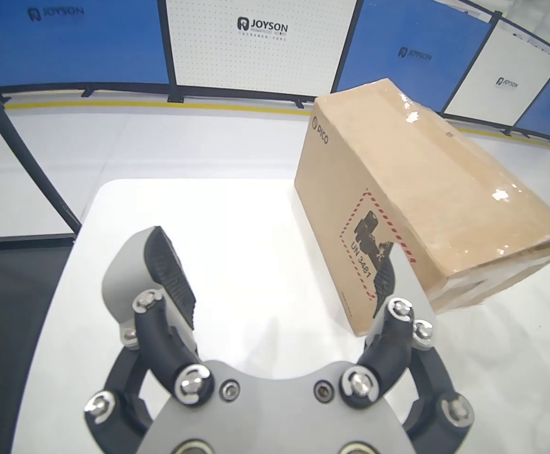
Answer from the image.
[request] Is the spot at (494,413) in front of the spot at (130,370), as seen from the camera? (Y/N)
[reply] N
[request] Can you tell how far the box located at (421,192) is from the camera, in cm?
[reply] 20.5 centimeters
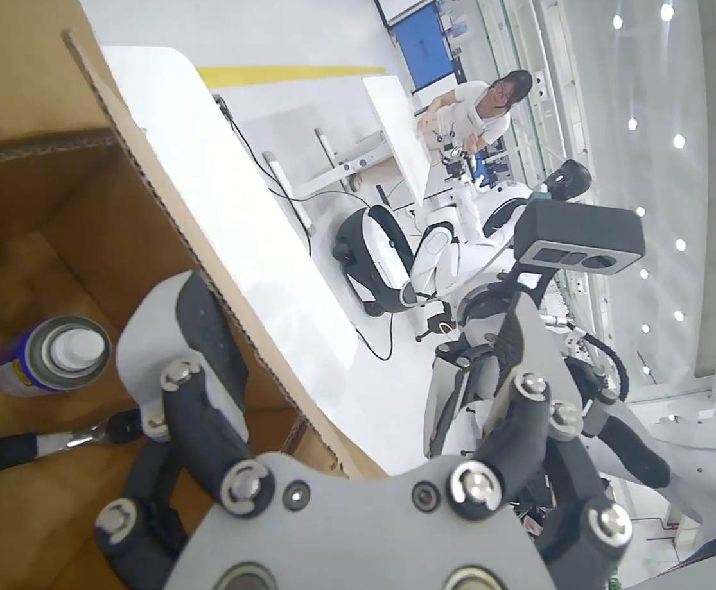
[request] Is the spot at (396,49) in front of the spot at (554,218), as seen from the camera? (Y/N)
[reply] N
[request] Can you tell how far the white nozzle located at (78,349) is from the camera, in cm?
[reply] 16.3 centimeters
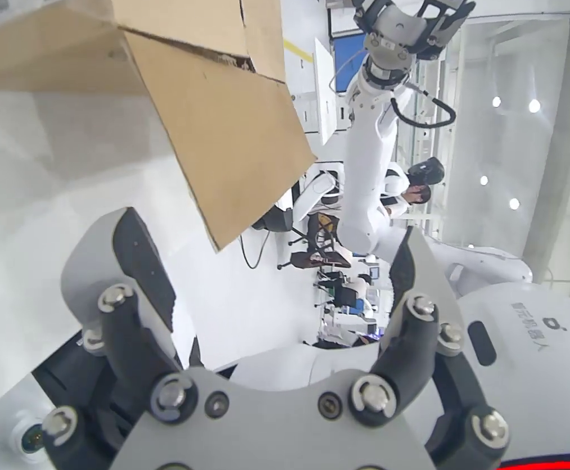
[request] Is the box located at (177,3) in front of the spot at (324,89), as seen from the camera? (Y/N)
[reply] Y
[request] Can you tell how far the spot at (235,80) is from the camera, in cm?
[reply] 22.1 centimeters
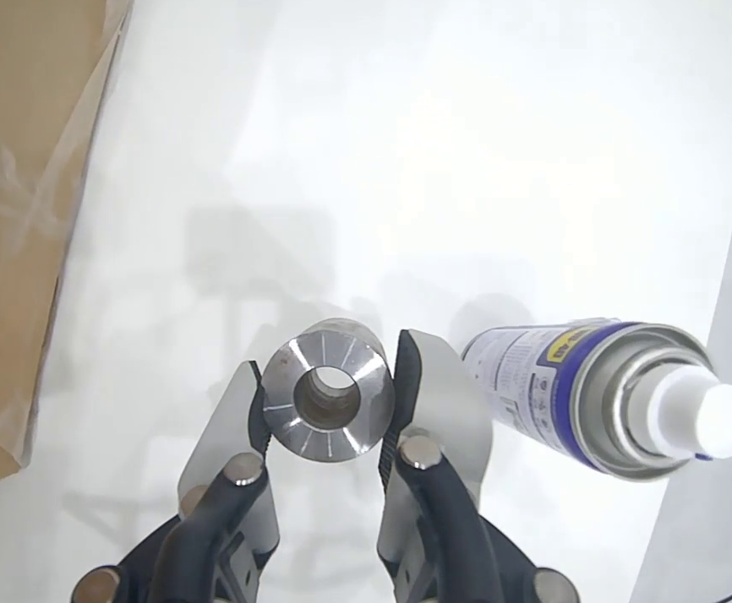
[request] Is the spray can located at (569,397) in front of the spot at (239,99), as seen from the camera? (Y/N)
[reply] Y
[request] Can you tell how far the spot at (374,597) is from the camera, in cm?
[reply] 19.3 centimeters
